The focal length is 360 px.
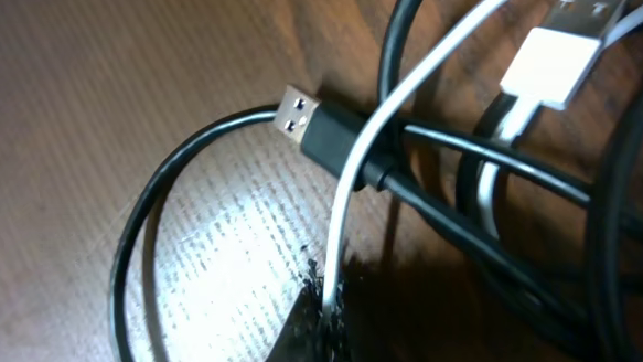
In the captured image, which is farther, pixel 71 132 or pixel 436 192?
pixel 71 132

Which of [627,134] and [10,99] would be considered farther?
[10,99]

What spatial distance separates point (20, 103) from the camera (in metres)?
0.125

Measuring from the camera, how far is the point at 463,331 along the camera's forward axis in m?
0.091

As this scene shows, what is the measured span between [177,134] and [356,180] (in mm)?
61

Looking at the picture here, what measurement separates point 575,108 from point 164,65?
4.43 inches

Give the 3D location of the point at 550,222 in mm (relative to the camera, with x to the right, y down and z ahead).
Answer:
(55, 10, 86)

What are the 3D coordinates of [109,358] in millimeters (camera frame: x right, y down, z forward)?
(-71, 60, 118)

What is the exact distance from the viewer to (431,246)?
9.2 cm

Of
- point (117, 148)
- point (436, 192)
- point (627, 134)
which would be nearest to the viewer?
point (627, 134)

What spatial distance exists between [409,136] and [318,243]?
38mm

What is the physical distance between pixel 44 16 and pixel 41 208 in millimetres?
66

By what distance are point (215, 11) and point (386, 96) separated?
0.060 meters

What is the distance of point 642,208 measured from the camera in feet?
0.266

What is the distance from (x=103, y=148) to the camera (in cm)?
11.7

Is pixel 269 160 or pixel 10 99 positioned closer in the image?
pixel 269 160

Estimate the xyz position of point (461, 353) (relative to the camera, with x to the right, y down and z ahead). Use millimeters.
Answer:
(36, 44, 91)

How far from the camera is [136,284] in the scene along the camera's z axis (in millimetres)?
115

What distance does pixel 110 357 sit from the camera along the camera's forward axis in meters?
0.118

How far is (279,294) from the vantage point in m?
0.103

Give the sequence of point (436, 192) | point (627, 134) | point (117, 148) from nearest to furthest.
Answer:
1. point (627, 134)
2. point (436, 192)
3. point (117, 148)

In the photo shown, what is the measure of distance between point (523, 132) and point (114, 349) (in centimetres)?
13.8

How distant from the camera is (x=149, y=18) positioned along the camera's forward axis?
4.37 inches
